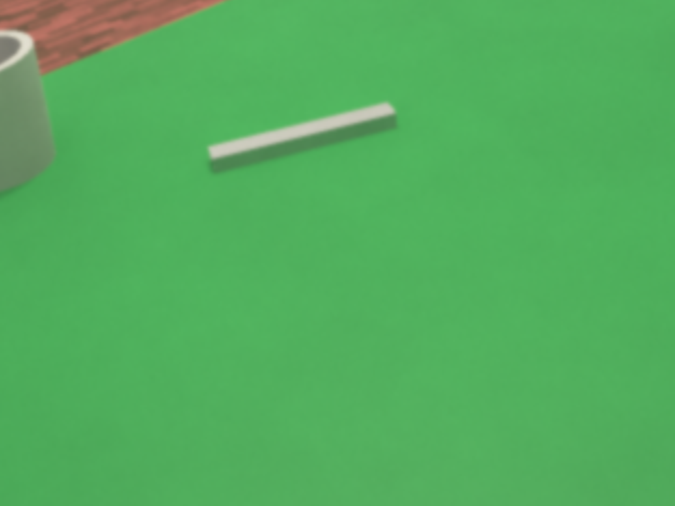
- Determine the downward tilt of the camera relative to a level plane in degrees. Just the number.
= 36
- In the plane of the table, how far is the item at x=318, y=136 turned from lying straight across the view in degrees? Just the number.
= 16
